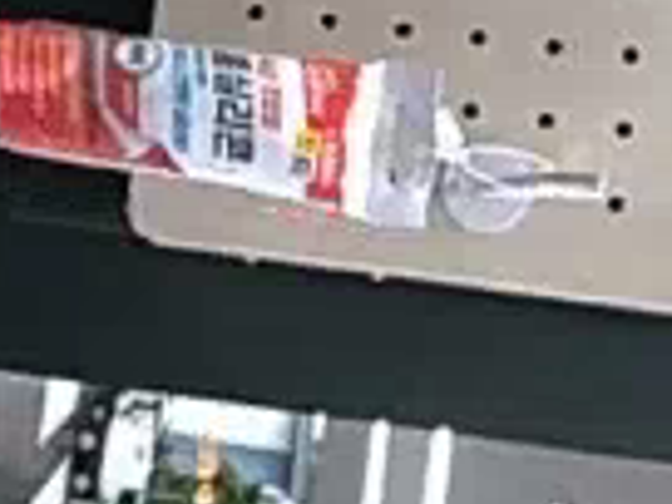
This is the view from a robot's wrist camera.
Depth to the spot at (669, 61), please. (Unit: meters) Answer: 0.439 m.
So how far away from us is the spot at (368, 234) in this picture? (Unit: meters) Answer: 0.428 m.
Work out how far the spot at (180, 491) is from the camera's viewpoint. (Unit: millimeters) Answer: 3665 mm.
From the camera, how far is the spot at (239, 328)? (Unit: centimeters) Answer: 46.3 cm.
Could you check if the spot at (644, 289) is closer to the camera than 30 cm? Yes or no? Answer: No.
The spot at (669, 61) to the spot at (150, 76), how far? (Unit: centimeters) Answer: 21.5 cm.
